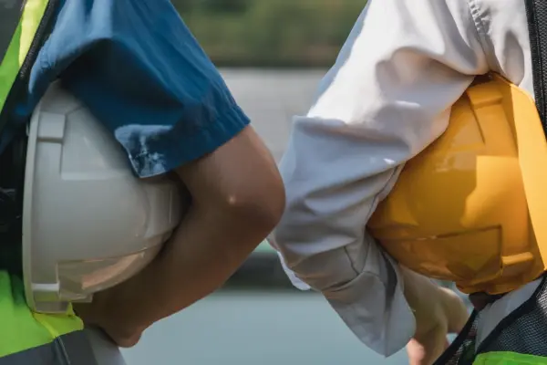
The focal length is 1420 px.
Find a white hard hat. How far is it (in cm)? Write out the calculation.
Pixel: (85, 208)
Endpoints: (57, 82), (90, 299)
Size in pixels = √((90 − 57)² + (299 − 82)²) = 219 px
Real size ≈ 23.0 cm
Distance from the camera = focal length × real size ÷ size in pixels = 1420 × 23.0 ÷ 219 = 149.1 cm
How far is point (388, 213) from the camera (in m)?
1.704
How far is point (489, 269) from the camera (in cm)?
167.9
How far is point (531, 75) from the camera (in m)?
1.615
